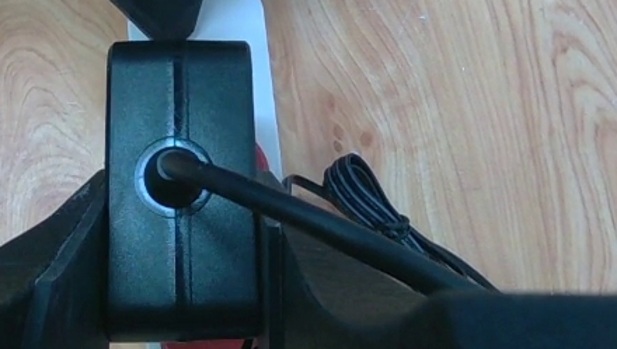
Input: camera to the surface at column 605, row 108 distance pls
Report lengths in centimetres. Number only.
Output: 25.6
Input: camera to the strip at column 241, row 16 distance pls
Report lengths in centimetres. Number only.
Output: 19.5
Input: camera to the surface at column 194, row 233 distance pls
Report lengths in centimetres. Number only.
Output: 11.7
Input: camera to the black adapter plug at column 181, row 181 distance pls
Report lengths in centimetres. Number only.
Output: 11.4
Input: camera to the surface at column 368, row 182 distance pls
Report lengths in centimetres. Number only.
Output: 20.4
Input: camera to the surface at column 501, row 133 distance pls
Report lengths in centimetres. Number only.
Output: 24.4
